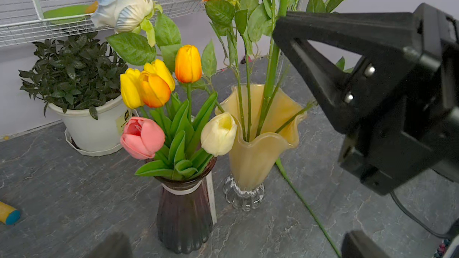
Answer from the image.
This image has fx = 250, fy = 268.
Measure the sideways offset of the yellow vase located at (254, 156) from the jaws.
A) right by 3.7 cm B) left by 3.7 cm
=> A) right by 3.7 cm
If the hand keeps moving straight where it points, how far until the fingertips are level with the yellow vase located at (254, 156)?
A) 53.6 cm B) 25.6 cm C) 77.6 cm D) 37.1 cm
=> B) 25.6 cm
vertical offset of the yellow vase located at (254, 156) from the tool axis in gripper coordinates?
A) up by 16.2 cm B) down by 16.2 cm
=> B) down by 16.2 cm
